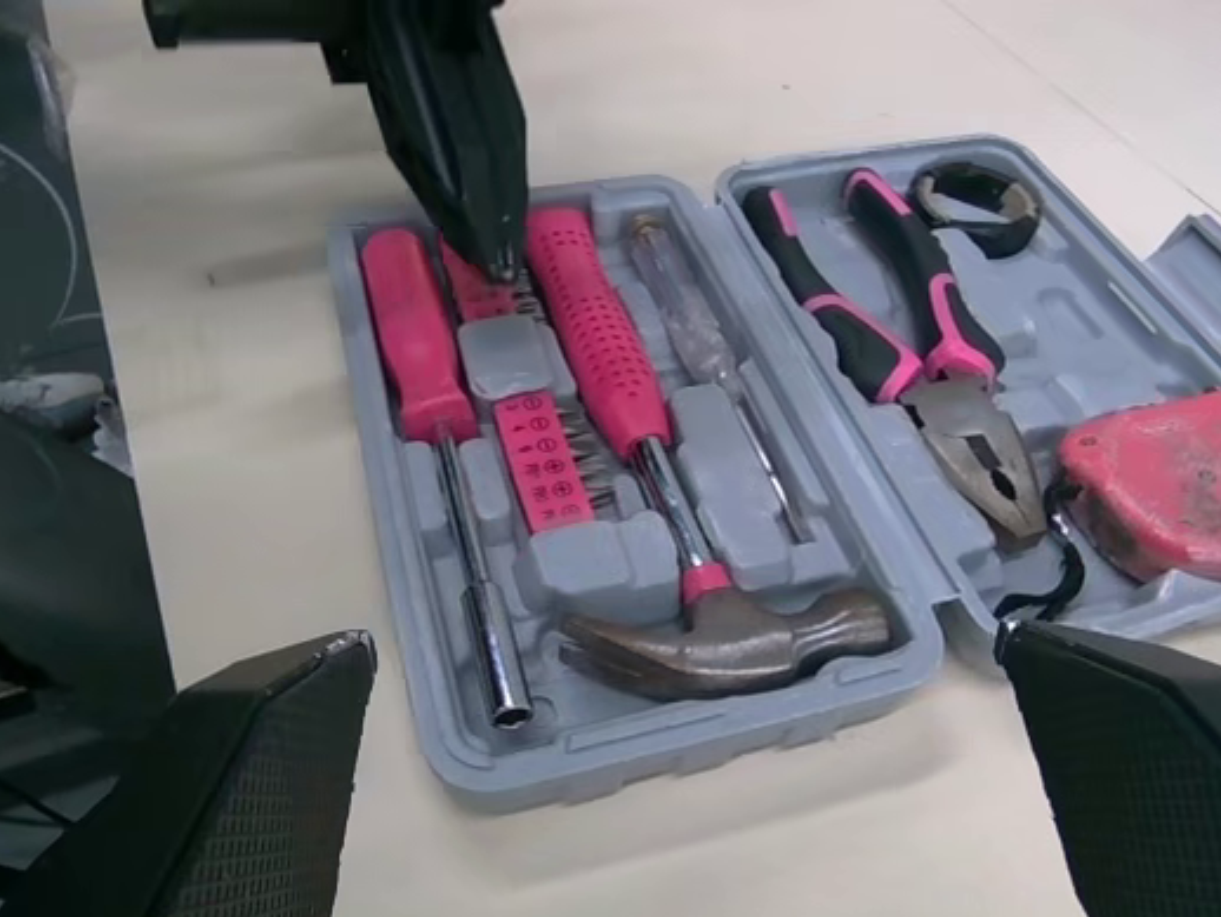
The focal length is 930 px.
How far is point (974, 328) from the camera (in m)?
0.276
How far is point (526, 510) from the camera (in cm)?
23.2
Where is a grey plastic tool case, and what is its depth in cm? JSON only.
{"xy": [1104, 331], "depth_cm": 28.9}
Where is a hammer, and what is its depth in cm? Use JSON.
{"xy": [731, 647], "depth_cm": 21.1}
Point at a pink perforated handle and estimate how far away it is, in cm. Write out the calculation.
Position in the image: (602, 342)
Endpoints: (562, 342), (628, 316)
Span in the image = sqrt((628 - 562)^2 + (342 - 316)^2) = 71 px
Actual span: about 2.1 cm
Distance = focal length * actual span / span in the image = 930 * 2.1 / 71 = 27.5 cm
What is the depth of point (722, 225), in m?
0.302
